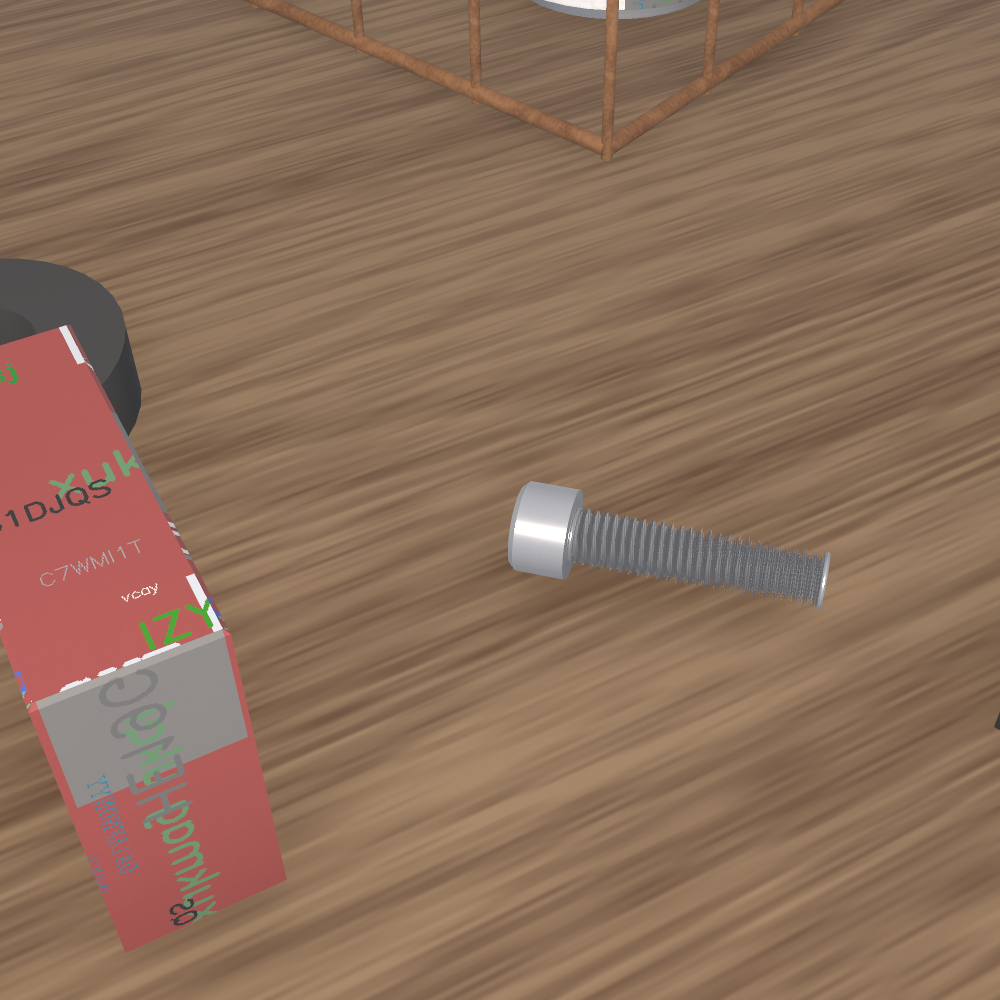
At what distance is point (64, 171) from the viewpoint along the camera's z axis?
41.3 cm

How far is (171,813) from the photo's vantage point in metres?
0.222

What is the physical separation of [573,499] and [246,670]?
2.85 inches

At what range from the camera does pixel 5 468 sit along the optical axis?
8.91 inches

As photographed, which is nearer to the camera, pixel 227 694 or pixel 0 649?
pixel 227 694

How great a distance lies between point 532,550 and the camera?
11.31 inches

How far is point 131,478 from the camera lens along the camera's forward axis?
224mm

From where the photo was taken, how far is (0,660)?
11.22 inches

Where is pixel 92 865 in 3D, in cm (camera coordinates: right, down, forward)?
(-6.2, 5.6, 22.0)

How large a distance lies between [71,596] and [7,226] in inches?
8.60

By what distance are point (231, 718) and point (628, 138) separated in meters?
0.252

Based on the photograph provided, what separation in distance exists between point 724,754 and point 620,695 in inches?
0.90

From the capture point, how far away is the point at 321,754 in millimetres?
268

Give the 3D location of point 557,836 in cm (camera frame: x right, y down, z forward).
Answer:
(1.0, 5.9, 25.5)

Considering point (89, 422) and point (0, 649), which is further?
point (0, 649)

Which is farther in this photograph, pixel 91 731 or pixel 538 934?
pixel 538 934

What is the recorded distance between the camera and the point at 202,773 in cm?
21.9
